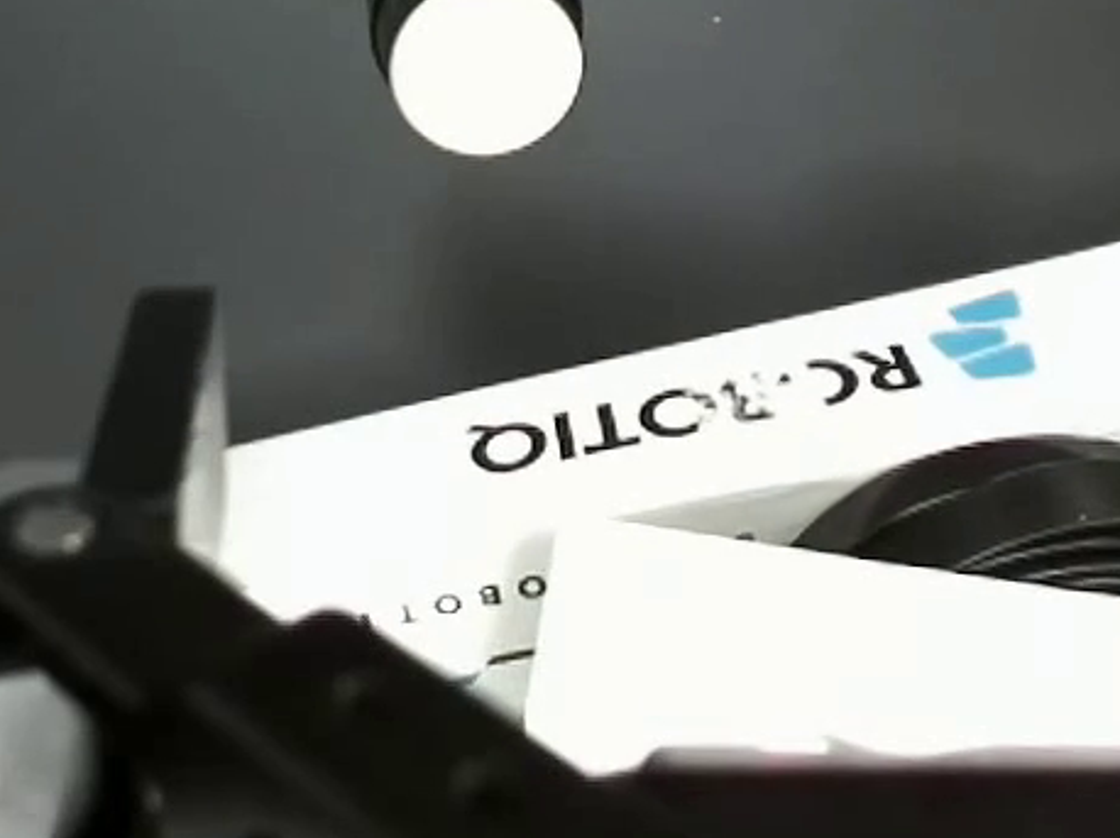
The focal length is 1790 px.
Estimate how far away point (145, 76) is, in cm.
62.6
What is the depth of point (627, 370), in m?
0.688
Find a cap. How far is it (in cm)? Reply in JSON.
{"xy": [485, 67], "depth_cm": 50.4}
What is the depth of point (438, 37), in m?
0.500
